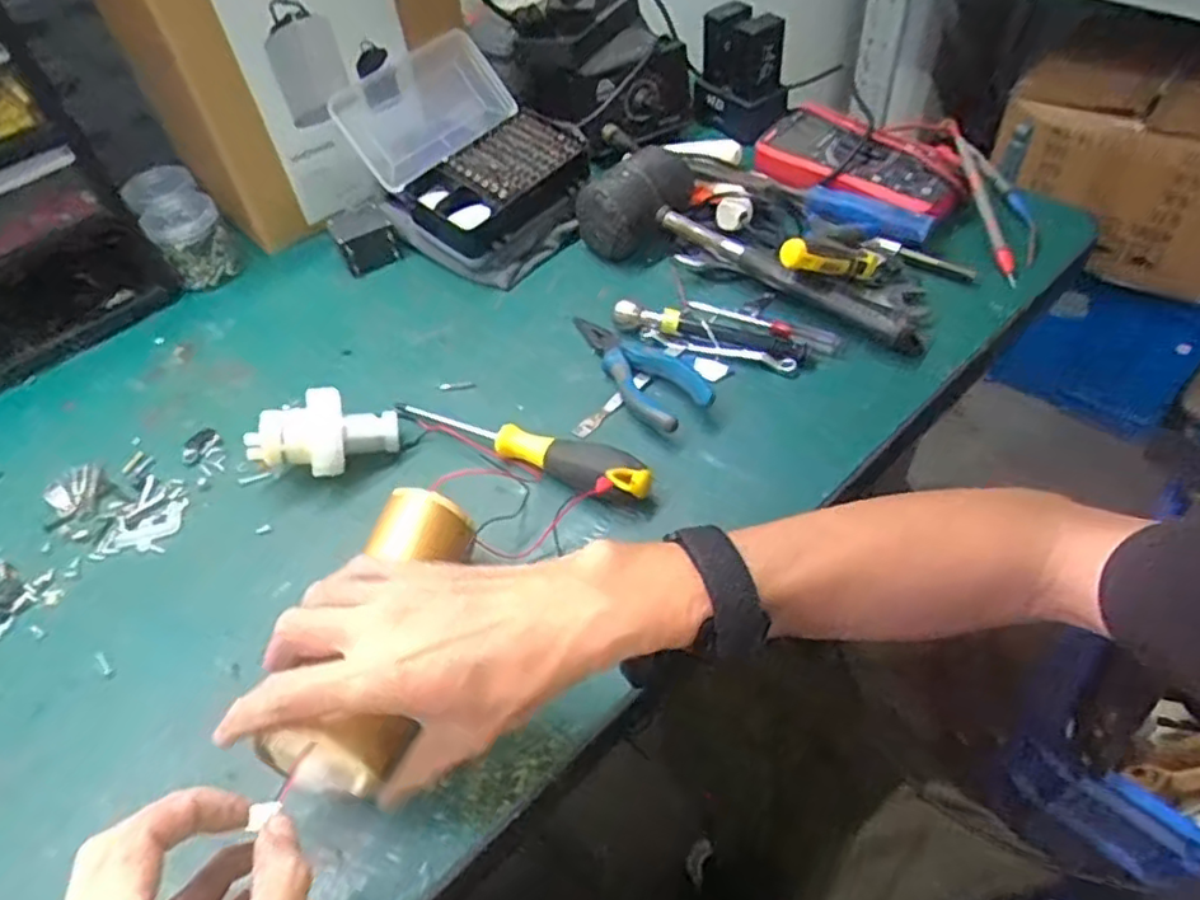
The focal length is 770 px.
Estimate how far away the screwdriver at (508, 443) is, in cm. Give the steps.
Opposite edges: (399, 414), (653, 476)
Real size across the view ≈ 18.4 cm
Size in the image = sqrt((653 - 399)^2 + (476 - 414)^2) = 261 px
Distance from the camera = focal length * real size / size in the image = 770 * 18.4 / 261 = 54.3 cm
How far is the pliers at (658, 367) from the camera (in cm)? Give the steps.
Opposite edges: (580, 317), (669, 434)
Real size across the view ≈ 10.9 cm
Size in the image = sqrt((669 - 580)^2 + (434 - 317)^2) = 147 px
Distance from the camera = focal length * real size / size in the image = 770 * 10.9 / 147 = 57.1 cm
